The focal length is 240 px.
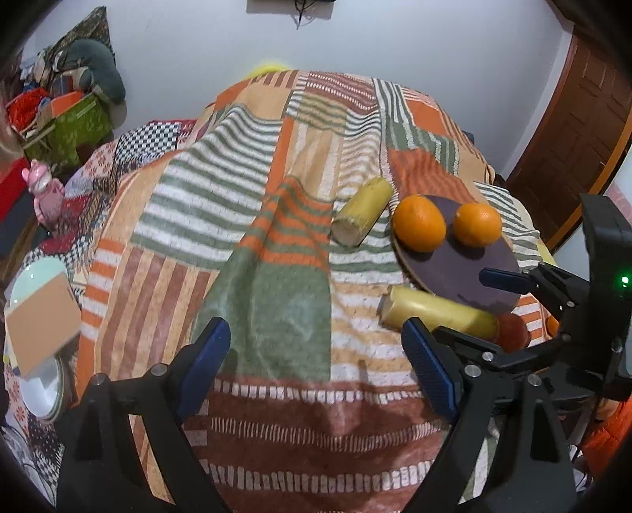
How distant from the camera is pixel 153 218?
0.651 feet

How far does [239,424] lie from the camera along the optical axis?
0.427ft

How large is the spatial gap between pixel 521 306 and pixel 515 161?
224.2 centimetres

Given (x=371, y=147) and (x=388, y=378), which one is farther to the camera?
(x=371, y=147)

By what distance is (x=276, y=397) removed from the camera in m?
0.15

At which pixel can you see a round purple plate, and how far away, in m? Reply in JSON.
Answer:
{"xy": [462, 272], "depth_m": 0.247}

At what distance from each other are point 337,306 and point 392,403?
0.294 feet

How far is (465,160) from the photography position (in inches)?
18.33

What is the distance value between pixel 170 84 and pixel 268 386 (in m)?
1.45

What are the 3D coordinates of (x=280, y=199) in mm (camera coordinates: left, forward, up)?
(37, 239, 56)

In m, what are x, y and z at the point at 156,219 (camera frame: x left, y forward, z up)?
(0.159, 0.200, 0.035)

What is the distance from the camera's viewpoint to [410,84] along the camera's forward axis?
1.10 meters

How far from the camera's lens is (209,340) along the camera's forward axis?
3.49 inches

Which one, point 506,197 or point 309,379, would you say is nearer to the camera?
point 309,379

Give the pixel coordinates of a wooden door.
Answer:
(573, 130)

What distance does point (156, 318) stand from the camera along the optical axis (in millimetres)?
166

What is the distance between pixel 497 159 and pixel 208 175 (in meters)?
2.35

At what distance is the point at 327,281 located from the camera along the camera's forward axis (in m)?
0.21

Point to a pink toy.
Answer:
(46,193)

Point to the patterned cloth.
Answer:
(253, 221)

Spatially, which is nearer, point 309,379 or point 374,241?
point 309,379
